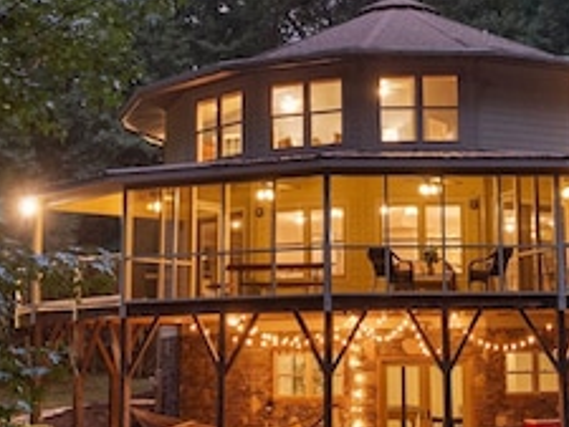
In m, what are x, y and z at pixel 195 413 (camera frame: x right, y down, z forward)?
(-1.83, 4.22, 21.74)

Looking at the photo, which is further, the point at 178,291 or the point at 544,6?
the point at 544,6

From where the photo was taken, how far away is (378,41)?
68.6 ft

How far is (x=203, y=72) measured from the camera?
69.6 ft

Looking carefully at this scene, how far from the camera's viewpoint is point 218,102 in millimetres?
22253

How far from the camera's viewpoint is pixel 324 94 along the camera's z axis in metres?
21.0

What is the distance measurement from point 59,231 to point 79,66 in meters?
27.4

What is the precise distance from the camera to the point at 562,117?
2081cm

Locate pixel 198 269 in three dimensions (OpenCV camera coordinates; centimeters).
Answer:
(-166, 108, 2000)

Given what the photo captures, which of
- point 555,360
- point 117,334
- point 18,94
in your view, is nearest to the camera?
point 18,94

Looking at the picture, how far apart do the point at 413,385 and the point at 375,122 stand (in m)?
5.35

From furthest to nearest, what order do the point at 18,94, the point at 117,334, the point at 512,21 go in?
1. the point at 512,21
2. the point at 117,334
3. the point at 18,94

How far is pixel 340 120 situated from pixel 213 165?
3621 mm

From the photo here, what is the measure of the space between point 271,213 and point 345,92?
2.95 m

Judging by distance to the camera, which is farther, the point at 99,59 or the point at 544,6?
the point at 544,6

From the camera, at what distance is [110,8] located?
23.1ft

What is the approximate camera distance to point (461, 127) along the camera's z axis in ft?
66.3

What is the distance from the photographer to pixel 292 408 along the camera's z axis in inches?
798

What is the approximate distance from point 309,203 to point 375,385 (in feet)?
12.7

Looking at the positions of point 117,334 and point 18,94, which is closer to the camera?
point 18,94

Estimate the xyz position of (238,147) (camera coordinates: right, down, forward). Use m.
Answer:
(-0.96, -1.44, 21.79)

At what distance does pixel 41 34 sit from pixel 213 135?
15.5 meters

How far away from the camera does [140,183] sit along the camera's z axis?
18.5 m
